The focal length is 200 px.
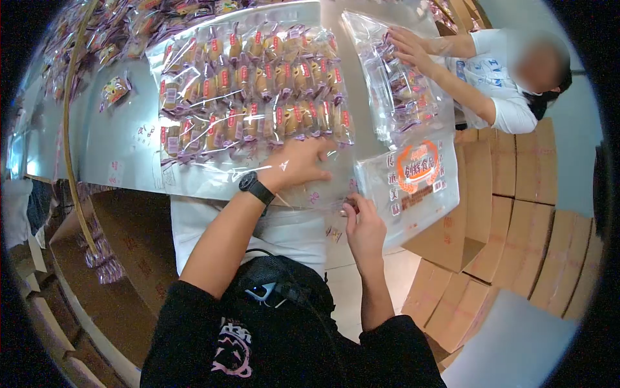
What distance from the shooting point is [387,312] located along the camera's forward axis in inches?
13.56

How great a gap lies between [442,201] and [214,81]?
65.2 centimetres

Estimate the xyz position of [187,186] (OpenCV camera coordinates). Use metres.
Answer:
(-0.222, -0.010, 0.325)

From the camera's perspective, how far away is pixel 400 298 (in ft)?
4.826

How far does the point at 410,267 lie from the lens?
4.619 feet

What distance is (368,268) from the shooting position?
34.6 cm

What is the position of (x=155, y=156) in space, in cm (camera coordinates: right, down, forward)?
(-28.4, -6.7, 29.3)

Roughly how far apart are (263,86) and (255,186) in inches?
6.58

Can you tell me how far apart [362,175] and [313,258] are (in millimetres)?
226

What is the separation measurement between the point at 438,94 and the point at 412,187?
1.112 feet

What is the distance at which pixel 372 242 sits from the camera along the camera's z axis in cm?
34.9

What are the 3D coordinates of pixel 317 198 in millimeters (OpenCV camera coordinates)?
(23, 13, 391)

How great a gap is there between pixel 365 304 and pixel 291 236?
0.791ft

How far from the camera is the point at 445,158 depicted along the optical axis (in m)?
0.496

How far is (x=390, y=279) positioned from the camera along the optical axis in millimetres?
1503

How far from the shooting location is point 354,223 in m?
0.387

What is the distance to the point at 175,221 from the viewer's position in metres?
0.435
